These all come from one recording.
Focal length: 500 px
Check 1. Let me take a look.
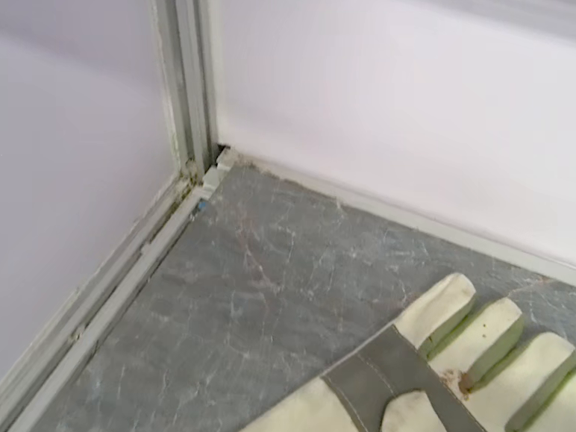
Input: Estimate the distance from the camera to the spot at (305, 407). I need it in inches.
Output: 13.1
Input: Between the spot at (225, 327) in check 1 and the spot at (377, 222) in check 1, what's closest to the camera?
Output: spot at (225, 327) in check 1
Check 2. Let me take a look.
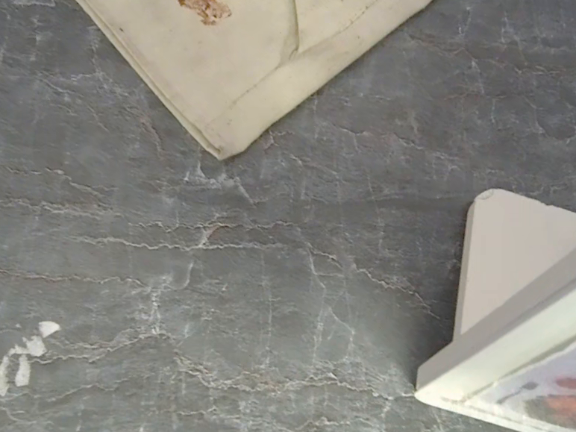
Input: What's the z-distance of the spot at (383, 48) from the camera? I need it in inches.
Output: 10.9
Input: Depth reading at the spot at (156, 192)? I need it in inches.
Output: 9.8
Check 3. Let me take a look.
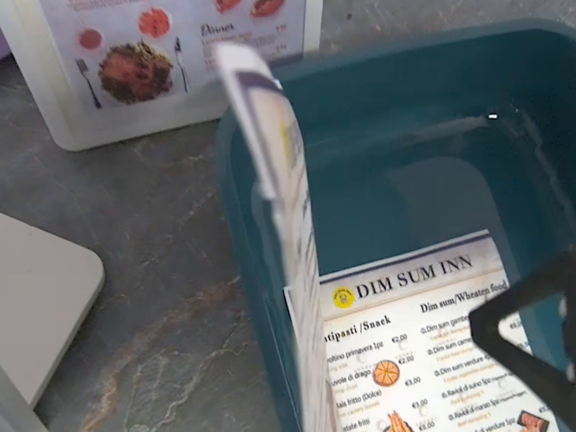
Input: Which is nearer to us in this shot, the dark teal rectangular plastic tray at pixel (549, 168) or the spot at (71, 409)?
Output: spot at (71, 409)
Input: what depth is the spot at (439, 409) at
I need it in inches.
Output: 11.5
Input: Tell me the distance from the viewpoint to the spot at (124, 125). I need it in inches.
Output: 12.6
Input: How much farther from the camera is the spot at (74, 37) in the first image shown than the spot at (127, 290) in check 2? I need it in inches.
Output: 4.9
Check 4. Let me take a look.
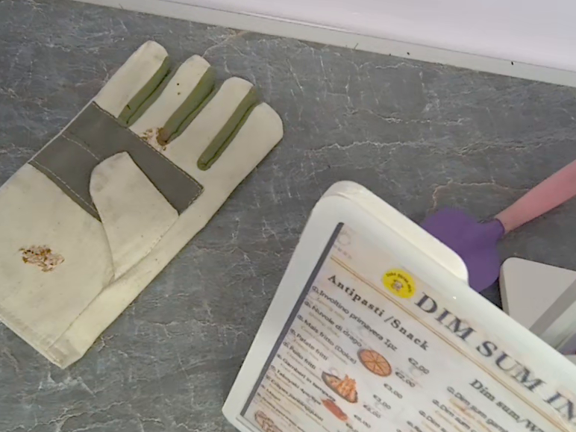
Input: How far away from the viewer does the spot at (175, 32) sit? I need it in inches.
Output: 19.0
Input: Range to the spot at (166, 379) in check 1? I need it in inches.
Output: 13.8
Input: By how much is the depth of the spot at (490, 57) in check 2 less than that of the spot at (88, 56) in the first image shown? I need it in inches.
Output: 3.7
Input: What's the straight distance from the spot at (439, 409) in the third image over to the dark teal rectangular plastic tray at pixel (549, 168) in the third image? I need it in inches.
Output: 7.0
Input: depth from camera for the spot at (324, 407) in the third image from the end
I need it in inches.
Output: 9.1
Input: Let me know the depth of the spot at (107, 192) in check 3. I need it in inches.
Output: 12.5
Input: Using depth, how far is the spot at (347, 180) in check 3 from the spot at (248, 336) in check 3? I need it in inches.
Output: 4.6
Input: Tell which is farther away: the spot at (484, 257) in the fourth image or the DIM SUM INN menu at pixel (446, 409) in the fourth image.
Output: spot at (484, 257) in the fourth image
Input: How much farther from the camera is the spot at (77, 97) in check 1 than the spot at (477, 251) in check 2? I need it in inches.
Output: 5.1
